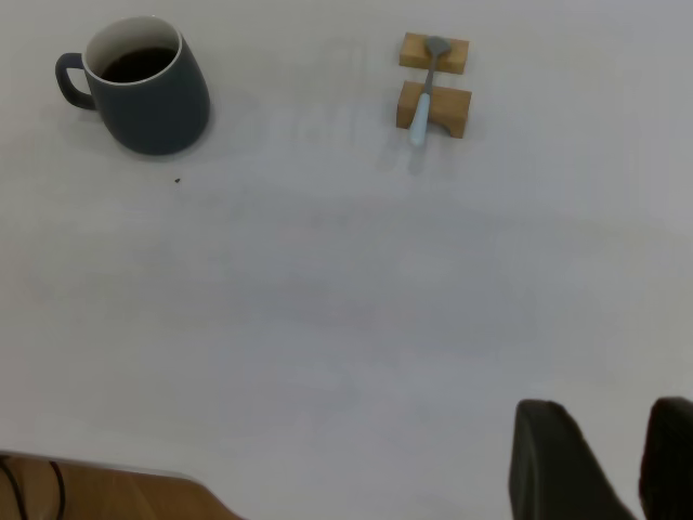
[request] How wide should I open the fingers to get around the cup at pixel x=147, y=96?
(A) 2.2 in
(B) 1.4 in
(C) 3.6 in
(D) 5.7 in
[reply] C
